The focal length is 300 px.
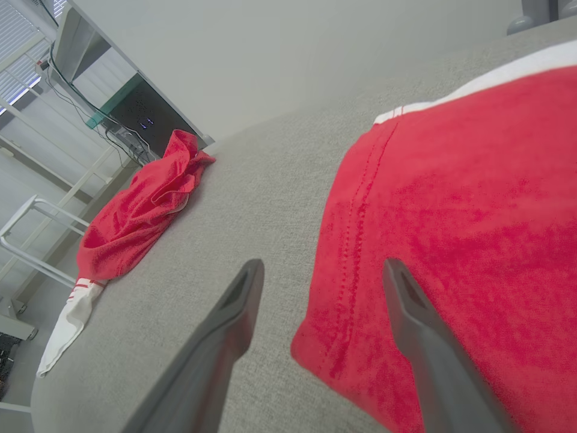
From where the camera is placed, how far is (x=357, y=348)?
101 mm

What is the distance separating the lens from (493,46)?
219 millimetres

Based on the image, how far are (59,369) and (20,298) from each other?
279.7cm

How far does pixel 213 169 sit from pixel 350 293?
13.17 inches

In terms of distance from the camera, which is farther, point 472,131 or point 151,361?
point 151,361

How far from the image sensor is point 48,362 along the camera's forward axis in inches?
14.18

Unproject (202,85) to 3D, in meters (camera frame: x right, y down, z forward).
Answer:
(-0.242, -0.371, 0.898)

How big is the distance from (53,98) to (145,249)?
2.657m

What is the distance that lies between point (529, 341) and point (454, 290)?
0.073ft

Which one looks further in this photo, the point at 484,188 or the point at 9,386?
the point at 9,386

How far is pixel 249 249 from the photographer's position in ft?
0.715

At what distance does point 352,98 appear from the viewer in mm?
305

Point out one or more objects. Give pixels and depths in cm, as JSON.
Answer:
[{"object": "crumpled garment", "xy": [138, 211], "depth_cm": 35.1}]

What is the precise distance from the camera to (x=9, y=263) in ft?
7.671

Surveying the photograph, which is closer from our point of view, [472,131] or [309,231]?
[472,131]

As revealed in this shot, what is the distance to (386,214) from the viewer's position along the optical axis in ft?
0.347

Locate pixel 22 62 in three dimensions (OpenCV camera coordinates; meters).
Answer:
(-1.801, -1.044, 2.192)

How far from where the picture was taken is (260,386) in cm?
14.1
